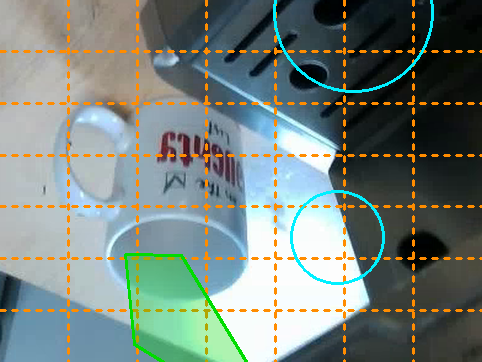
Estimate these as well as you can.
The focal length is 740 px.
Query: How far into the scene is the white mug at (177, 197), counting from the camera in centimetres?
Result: 39.9
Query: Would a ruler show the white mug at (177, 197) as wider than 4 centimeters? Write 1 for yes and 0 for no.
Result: 1
